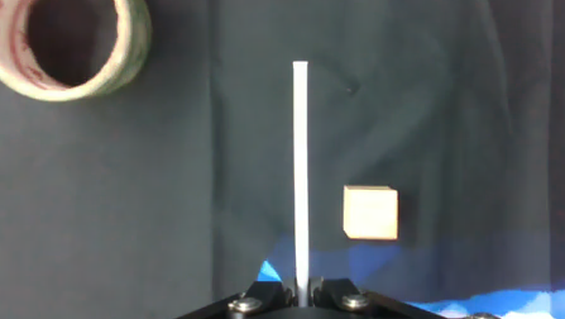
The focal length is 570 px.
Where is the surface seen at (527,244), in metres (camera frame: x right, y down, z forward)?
(0.164, 0.057, 0.379)

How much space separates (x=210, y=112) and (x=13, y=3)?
0.134 metres

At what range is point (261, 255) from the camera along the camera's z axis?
0.379m

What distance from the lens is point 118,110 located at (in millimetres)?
379

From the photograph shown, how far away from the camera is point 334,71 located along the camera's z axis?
14.90 inches

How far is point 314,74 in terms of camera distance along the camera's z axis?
37.8cm

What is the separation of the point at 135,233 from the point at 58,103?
0.322 ft

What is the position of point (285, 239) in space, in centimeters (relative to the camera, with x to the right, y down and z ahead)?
(0.2, 5.3, 37.9)

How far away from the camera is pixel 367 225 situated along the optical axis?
0.352m

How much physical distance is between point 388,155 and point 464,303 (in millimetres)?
110

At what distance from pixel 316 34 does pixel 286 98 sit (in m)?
0.047

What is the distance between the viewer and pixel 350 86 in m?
0.378

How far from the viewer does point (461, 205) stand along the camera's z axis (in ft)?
1.244

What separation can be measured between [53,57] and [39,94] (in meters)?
0.067

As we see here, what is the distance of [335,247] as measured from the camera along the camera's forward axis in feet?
1.245

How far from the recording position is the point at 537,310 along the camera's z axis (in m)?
0.379

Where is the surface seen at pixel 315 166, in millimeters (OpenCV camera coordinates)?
(22, 5, 379)

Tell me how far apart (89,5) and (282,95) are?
13.9 centimetres
